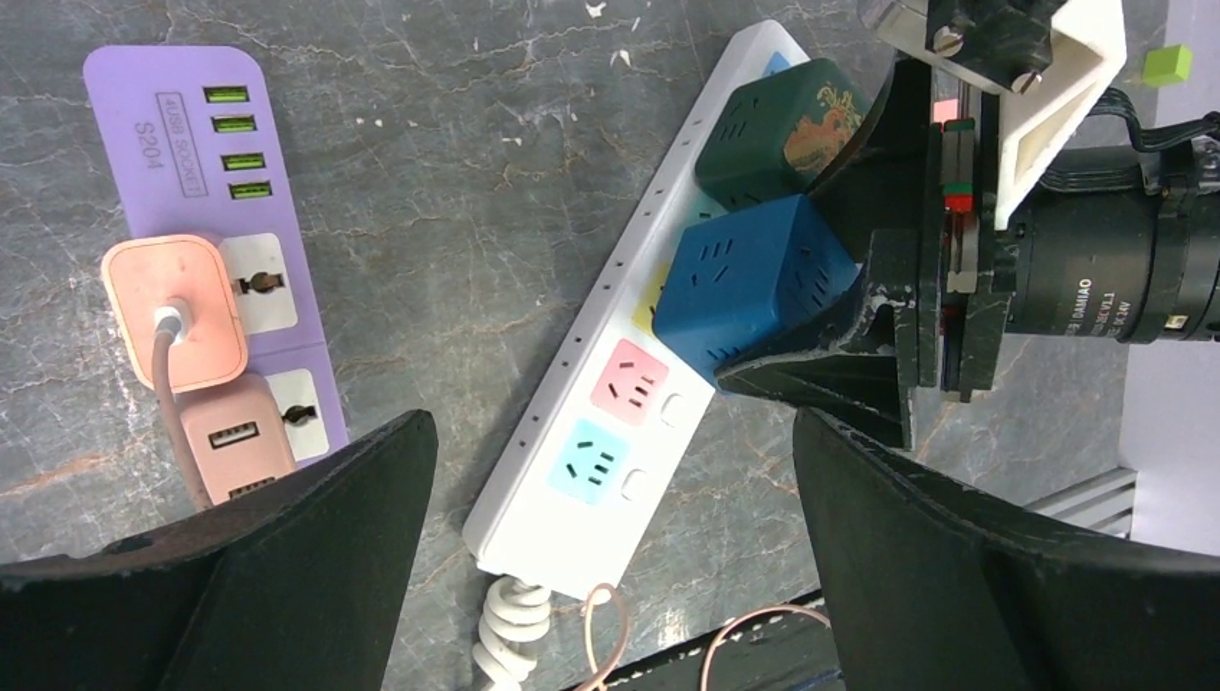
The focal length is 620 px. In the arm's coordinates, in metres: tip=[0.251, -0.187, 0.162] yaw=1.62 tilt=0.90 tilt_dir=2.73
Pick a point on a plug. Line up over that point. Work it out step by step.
Plug: pixel (230, 413)
Spot straight below the gripper: (449, 358)
Error right in the picture ~ -0.082 m
Error up in the picture ~ -0.002 m
Picture right, in the arm's axes = (cos(yaw), sin(yaw)) = (cos(1.62), sin(1.62)) = (-0.049, 0.999)
Picture up, in the arm's axes = (-sin(yaw), cos(yaw)) = (-0.999, -0.049)
Move = error right * picture right + error up * picture up = -0.082 * (-0.049, 0.999) + (-0.002) * (-0.999, -0.049) = (0.006, -0.082) m
Goal = tip + move = (0.251, -0.187) + (0.006, -0.082) = (0.257, -0.269) m
Length of the move = sqrt(0.006**2 + (-0.082)**2) = 0.082 m
Lined up to begin with (within 0.02 m)? 0.082 >= 0.02, so no
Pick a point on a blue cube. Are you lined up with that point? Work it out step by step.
Blue cube: pixel (764, 269)
Spot straight below the gripper: (449, 358)
Error right in the picture ~ 0.090 m
Error up in the picture ~ 0.039 m
Picture right, in the arm's axes = (cos(yaw), sin(yaw)) = (cos(1.62), sin(1.62)) = (-0.049, 0.999)
Picture up, in the arm's axes = (-sin(yaw), cos(yaw)) = (-0.999, -0.049)
Move = error right * picture right + error up * picture up = 0.090 * (-0.049, 0.999) + 0.039 * (-0.999, -0.049) = (-0.043, 0.088) m
Goal = tip + move = (0.251, -0.187) + (-0.043, 0.088) = (0.208, -0.099) m
Length of the move = sqrt((-0.043)**2 + 0.088**2) = 0.098 m
Lined up (within 0.02 m)? 0.098 >= 0.02, so no
